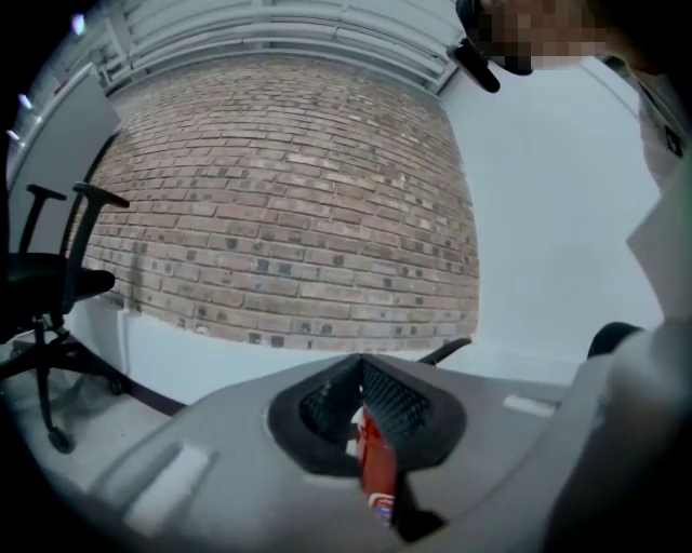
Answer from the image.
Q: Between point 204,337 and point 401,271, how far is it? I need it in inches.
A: 29.0 in
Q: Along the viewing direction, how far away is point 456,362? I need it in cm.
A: 62.8 cm
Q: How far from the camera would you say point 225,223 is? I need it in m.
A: 0.468 m
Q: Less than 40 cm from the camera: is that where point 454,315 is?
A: no
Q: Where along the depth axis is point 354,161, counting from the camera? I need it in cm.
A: 62.4 cm
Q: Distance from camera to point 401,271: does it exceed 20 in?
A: yes
